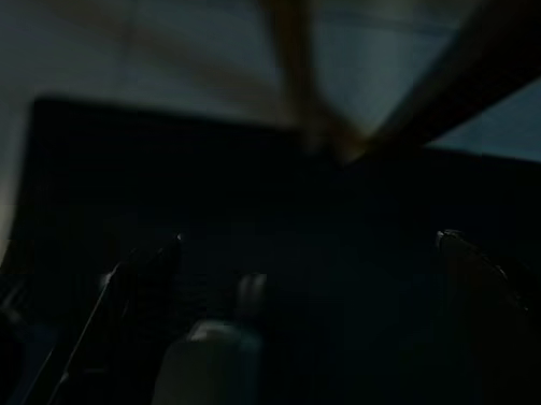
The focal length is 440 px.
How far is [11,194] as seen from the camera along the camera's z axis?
74.1 centimetres

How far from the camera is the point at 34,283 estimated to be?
0.702 metres

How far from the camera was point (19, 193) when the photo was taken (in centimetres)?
73.2

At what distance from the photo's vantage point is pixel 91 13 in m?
0.808

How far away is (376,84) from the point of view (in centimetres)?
67.3
